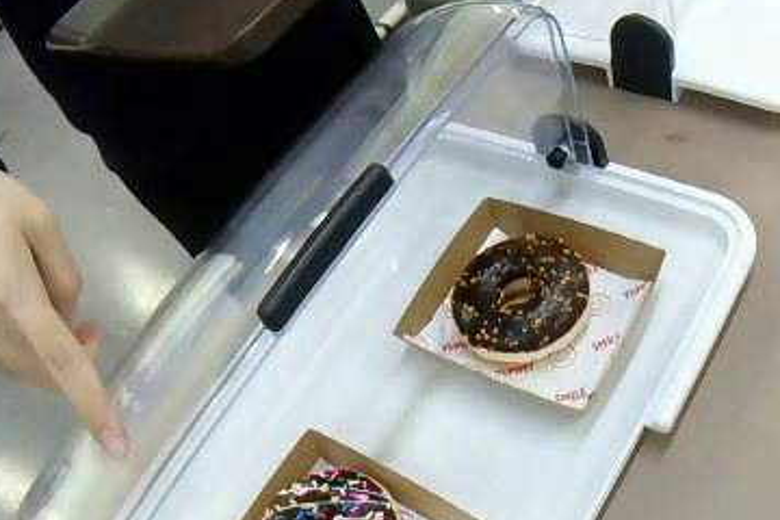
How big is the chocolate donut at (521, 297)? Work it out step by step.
Physical size ~ 9.2 cm
Opposite edges: (459, 330), (585, 267)
Apparent size = sqrt((585 - 459)**2 + (330 - 267)**2) = 141 px
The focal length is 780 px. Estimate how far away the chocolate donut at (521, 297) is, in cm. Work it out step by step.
Distance = focal length * physical size / apparent size = 780 * 9.2 / 141 = 50.9 cm
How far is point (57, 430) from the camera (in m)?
1.76
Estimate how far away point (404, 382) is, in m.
0.52
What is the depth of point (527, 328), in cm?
49.8
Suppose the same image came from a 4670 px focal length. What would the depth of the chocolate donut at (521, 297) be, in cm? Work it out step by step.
Distance = focal length * physical size / apparent size = 4670 * 9.2 / 141 = 304.7 cm
